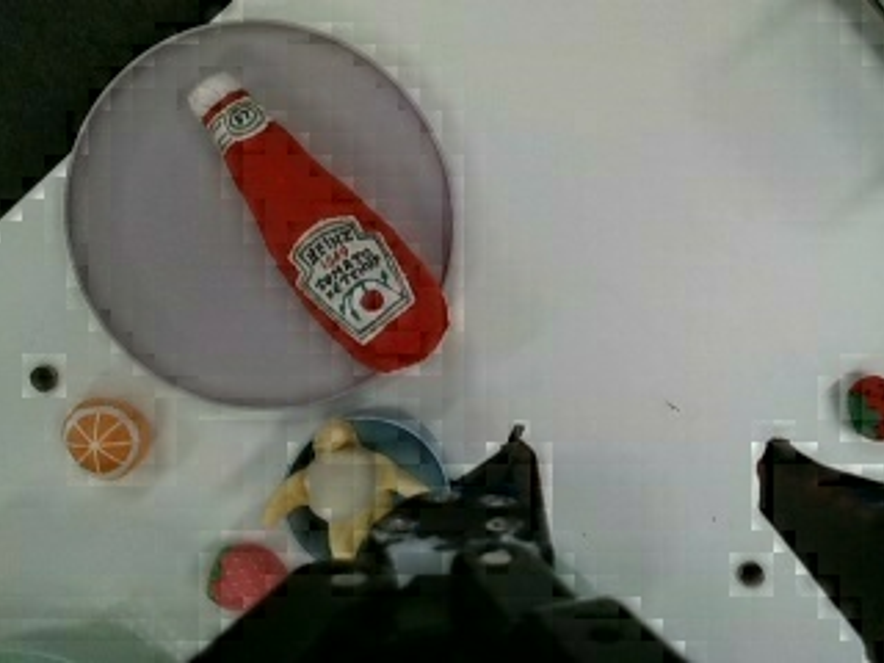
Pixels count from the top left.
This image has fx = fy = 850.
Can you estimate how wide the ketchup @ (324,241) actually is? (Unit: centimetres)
The ketchup @ (324,241): about 5.6 centimetres.
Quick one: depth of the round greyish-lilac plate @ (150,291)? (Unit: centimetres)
Close to 53.7 centimetres.
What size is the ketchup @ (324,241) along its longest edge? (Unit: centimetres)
19.6 centimetres or so.
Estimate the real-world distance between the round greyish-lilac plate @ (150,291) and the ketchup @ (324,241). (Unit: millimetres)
Looks like 141 millimetres.
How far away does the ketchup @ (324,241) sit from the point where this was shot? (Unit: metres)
Its depth is about 0.470 metres.
